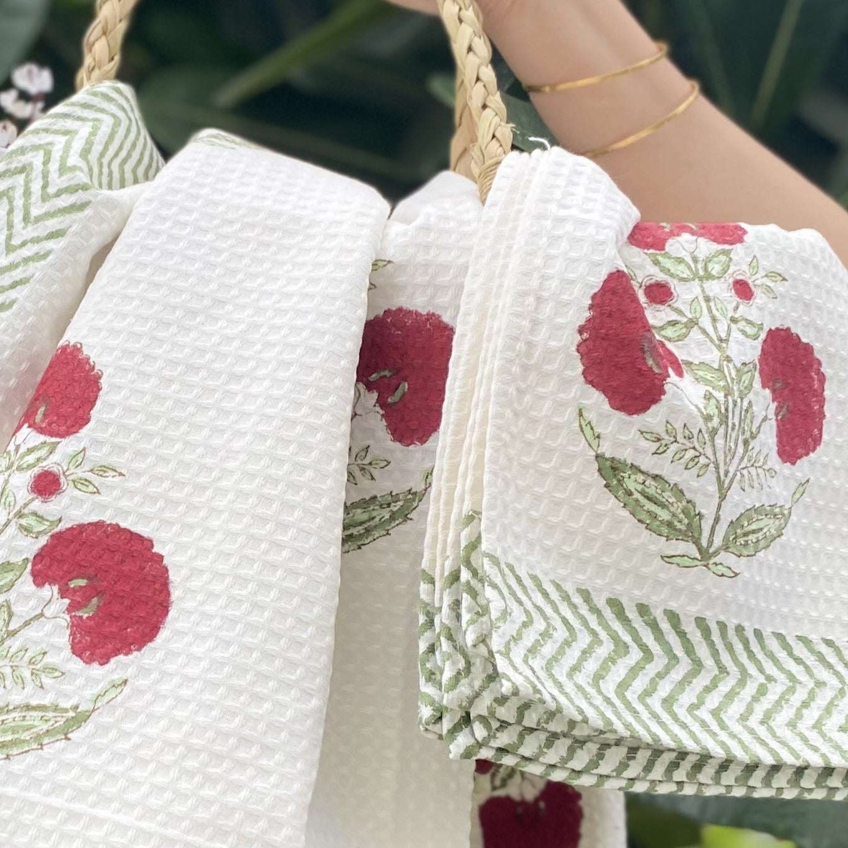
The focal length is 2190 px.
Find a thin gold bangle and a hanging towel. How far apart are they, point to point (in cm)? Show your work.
Thin gold bangle: at (596, 78), depth: about 99.2 cm
Hanging towel: at (97, 618), depth: about 81.4 cm
Gap across the image: about 32.5 cm
Depth gap = 99.2 - 81.4 = 17.8 cm
Straight-line distance = sqrt(gap across the image^2 + depth gap^2) = sqrt(32.5^2 + 17.8^2) = 37.1 cm
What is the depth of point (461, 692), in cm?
78.2
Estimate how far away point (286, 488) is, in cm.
82.3
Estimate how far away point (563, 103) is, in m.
1.005
